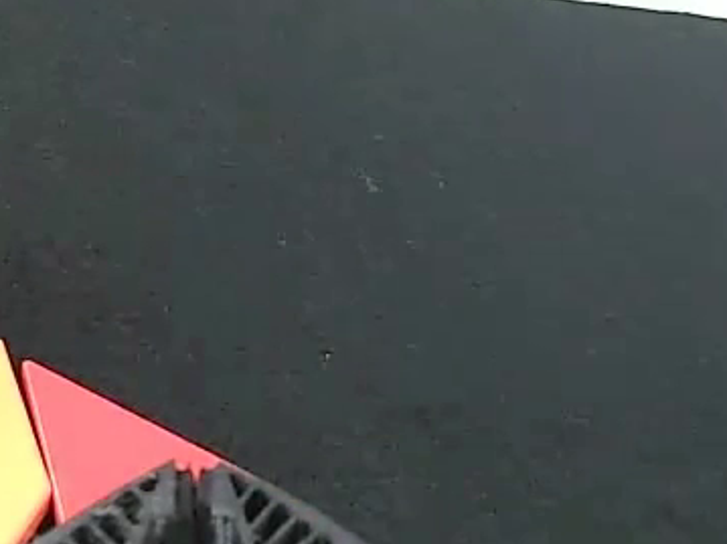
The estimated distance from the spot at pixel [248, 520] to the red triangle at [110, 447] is four inches.
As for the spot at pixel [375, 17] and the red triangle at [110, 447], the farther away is the spot at pixel [375, 17].
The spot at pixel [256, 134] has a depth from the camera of twelve inches.
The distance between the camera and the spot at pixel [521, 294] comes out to twelve inches.
